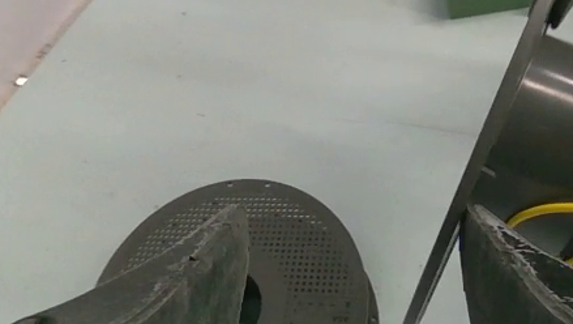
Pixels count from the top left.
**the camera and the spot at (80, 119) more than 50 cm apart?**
yes

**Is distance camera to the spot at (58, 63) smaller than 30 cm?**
no

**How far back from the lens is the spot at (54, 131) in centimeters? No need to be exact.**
62 cm

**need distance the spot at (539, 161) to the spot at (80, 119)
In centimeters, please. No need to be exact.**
54 cm

